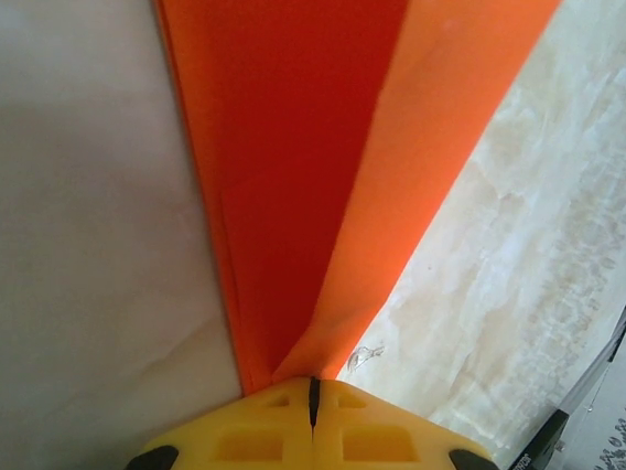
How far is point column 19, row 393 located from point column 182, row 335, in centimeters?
About 2.2 cm
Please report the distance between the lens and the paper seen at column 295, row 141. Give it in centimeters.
About 6.5 cm
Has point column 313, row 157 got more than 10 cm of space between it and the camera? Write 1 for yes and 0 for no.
0
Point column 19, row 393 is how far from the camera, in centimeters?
About 5.2 cm
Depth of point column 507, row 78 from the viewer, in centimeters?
About 10.3 cm
